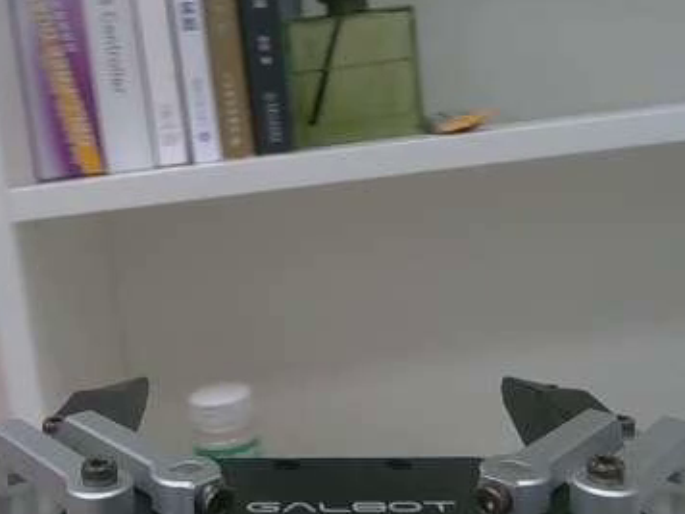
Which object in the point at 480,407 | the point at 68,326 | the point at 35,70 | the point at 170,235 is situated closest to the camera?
the point at 35,70

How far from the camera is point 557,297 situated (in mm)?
697

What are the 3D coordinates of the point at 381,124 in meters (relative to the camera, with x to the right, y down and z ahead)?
(0.027, -0.093, 0.526)

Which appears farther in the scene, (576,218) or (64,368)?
(576,218)

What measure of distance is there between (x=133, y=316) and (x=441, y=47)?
355 mm

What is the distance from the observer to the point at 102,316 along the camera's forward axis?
1.937ft

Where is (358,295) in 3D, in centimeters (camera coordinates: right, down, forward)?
(1.4, 3.3, 67.6)

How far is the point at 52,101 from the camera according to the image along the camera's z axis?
44.9 centimetres

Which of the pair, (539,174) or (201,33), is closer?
(201,33)

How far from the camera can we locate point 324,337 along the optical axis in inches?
26.71

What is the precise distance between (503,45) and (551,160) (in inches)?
4.31

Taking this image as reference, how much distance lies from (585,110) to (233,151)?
1.168 ft

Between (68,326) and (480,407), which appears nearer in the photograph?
(68,326)

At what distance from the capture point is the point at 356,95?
52.3 centimetres

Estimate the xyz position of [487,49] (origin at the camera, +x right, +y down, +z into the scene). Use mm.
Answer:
(125, -180, 653)

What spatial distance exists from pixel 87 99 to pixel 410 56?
218 millimetres

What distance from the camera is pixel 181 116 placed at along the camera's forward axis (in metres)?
0.454

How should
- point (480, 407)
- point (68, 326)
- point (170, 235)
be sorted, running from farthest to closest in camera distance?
point (480, 407) → point (170, 235) → point (68, 326)

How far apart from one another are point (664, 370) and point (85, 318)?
51.7cm

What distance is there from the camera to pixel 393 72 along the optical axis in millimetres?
519

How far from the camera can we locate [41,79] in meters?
0.446

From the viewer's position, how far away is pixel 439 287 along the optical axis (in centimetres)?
68.3

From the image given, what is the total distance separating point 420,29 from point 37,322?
1.312 feet
